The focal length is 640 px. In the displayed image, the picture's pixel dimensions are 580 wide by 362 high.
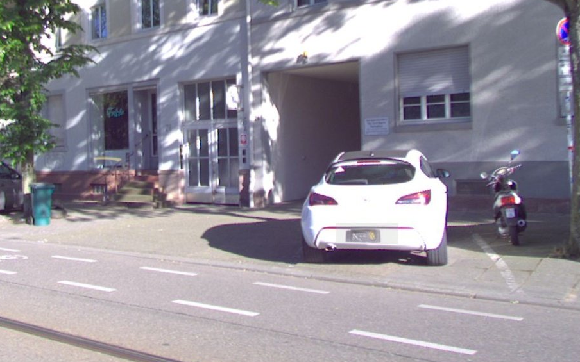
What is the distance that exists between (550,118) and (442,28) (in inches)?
110

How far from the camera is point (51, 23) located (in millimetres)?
14121

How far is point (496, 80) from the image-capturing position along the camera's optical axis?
530 inches

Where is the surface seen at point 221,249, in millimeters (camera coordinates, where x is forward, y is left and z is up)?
(10423, 1135, -1086)

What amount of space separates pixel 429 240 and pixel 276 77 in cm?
1021

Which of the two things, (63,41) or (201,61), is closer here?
(201,61)

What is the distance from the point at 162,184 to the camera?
18515mm

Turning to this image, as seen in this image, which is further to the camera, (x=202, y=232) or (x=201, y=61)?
(x=201, y=61)

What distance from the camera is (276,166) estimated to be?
56.9 ft

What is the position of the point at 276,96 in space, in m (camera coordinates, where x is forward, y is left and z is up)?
(17.37, 0.39, 2.23)

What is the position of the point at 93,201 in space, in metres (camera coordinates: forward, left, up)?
(20.17, 6.36, -0.66)

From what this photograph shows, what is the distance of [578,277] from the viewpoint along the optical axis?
7.66m

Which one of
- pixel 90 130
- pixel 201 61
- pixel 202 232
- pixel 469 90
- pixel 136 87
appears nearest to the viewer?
pixel 202 232

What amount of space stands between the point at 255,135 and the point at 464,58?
545 centimetres

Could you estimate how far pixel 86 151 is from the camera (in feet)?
66.9

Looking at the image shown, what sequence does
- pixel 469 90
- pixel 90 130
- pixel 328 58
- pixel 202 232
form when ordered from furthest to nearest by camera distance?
pixel 90 130, pixel 328 58, pixel 469 90, pixel 202 232

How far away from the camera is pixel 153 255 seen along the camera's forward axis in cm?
1012

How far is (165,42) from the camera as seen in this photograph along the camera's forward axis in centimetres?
1827

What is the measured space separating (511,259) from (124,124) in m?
16.6

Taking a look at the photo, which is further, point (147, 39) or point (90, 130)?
point (90, 130)

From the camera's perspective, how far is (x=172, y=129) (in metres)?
18.2

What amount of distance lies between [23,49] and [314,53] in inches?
268

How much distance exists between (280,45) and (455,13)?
171 inches
